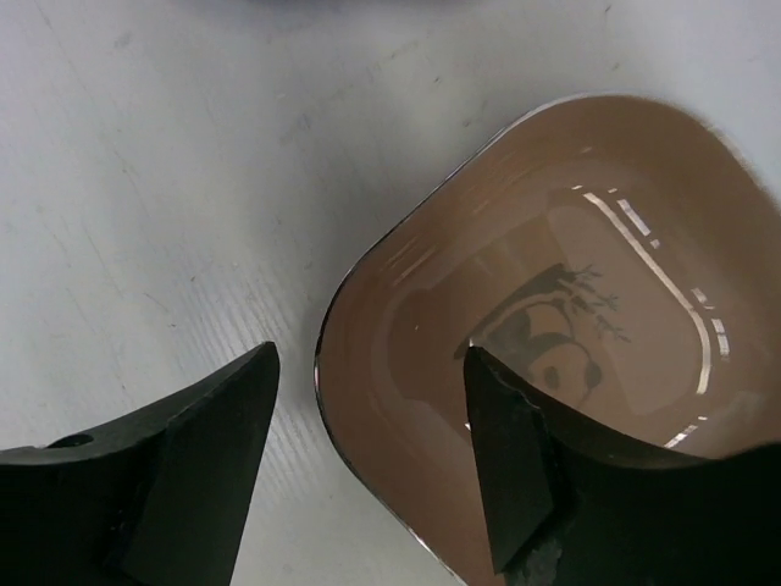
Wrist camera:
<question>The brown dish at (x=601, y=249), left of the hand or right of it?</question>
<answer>right</answer>
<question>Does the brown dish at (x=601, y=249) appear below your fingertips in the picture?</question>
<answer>no</answer>
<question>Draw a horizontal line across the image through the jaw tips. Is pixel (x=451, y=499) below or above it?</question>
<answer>below</answer>
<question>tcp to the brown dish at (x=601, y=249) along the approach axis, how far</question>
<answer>approx. 1.3 in</answer>
